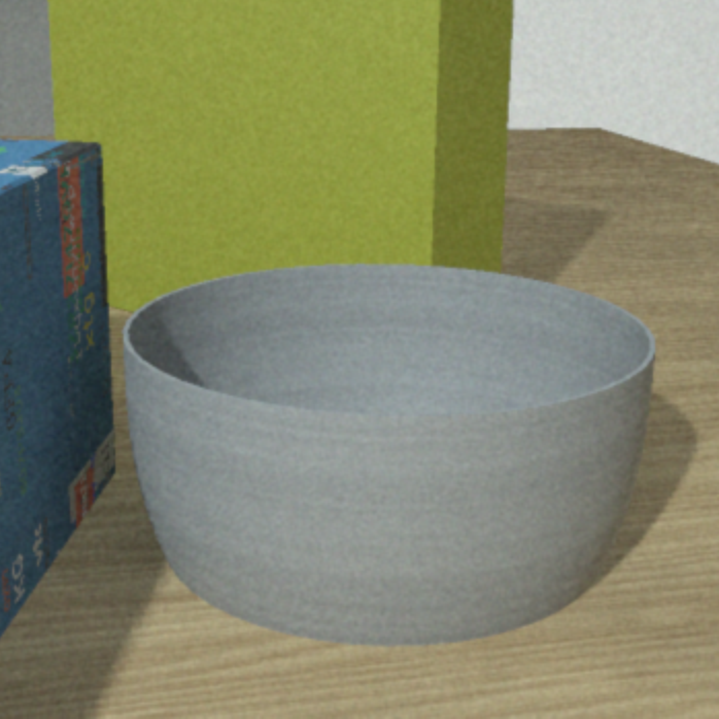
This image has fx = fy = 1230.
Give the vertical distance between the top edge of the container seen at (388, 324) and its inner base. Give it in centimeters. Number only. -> 4
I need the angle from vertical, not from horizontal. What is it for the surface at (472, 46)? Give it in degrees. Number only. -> 0
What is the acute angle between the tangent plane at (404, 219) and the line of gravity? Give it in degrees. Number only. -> 0
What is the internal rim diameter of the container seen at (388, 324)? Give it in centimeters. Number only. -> 11
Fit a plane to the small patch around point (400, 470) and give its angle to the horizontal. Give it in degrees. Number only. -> 89
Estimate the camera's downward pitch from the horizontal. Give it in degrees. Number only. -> 18
